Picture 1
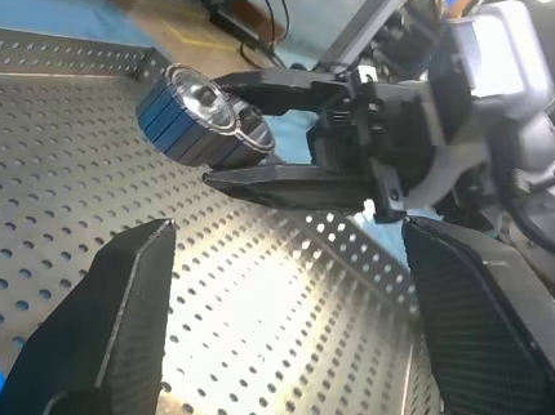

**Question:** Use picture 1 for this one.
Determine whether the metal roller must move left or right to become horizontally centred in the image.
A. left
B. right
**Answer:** B

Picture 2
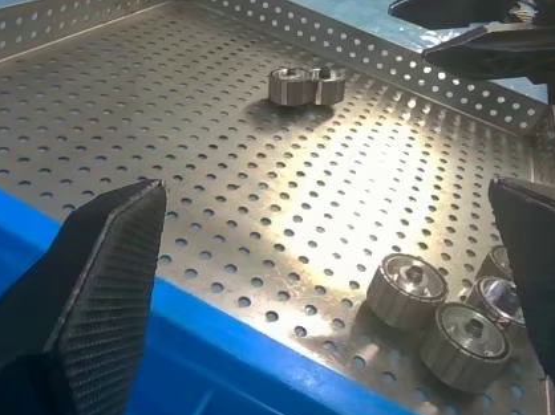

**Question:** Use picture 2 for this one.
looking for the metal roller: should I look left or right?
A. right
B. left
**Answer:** A

